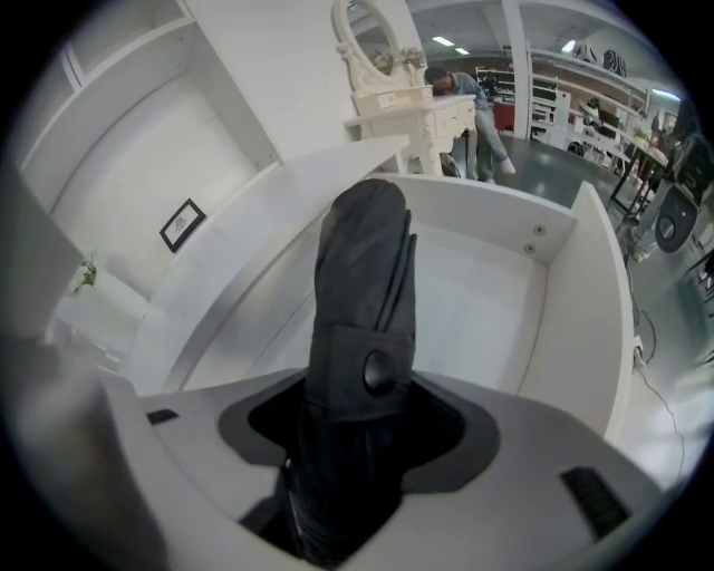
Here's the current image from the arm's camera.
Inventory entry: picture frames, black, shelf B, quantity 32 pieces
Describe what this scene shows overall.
A gripper holds a dark folded item in front of an open white compartment, with white shelving to the left. Behind it, a person bends over beside a white vanity table with a mirror. The room beyond has a dark floor, more shelves and ceiling lights.
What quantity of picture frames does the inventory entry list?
The entry lists 32 pieces.
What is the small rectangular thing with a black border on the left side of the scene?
A framed picture
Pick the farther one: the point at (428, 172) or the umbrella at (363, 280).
point at (428, 172)
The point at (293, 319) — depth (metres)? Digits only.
0.223
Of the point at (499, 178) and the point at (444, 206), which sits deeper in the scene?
point at (499, 178)
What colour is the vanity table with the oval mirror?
White or cream
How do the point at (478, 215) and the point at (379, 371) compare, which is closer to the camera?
point at (379, 371)
